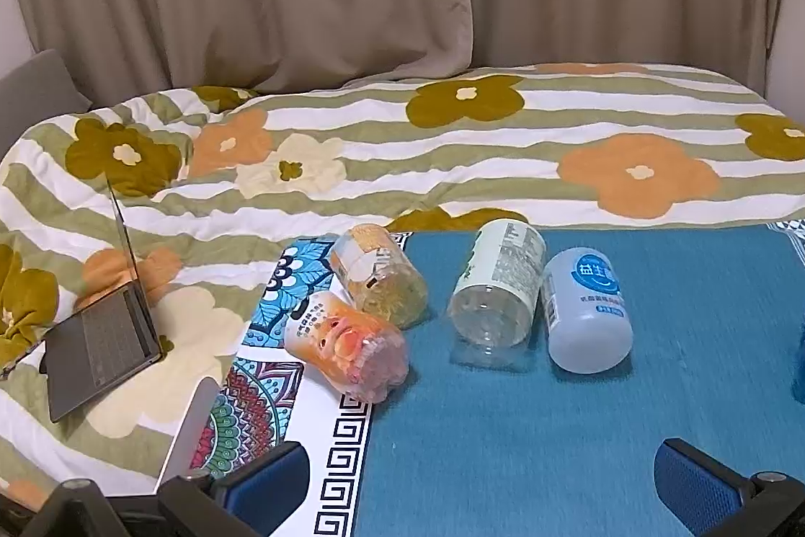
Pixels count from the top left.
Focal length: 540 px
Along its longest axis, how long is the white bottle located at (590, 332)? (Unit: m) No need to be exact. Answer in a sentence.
Lengthwise, the white bottle located at (590, 332) comes in at around 0.09 m.

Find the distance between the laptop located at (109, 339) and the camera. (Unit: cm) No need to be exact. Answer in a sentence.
The distance between the lens and the laptop located at (109, 339) is 72 cm.

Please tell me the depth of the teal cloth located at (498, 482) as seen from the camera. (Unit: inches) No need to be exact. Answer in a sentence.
Along the camera's viewing axis, the teal cloth located at (498, 482) is 13 in out.

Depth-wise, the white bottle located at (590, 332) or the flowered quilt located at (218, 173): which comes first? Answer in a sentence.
Looking at the white bottle located at (590, 332) and the flowered quilt located at (218, 173), what sits nearer the lens is the white bottle.

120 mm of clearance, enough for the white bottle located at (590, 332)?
Yes

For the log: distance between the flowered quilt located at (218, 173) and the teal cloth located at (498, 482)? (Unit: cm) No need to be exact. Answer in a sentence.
The flowered quilt located at (218, 173) and the teal cloth located at (498, 482) sit about 107 cm from each other.

